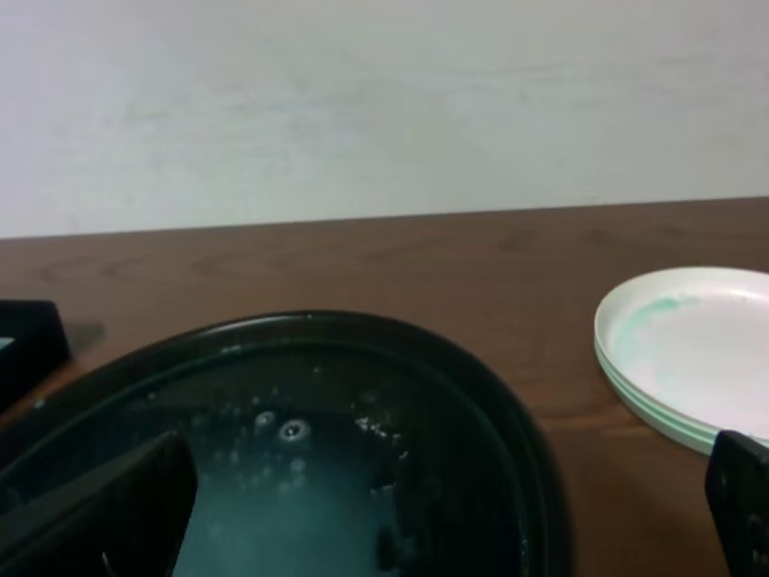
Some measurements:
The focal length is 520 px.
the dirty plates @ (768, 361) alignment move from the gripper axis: Right by 21.3 cm, then down by 11.5 cm.
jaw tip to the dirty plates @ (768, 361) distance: 32.6 cm.
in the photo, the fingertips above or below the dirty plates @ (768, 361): Below.
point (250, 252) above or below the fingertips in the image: Above.
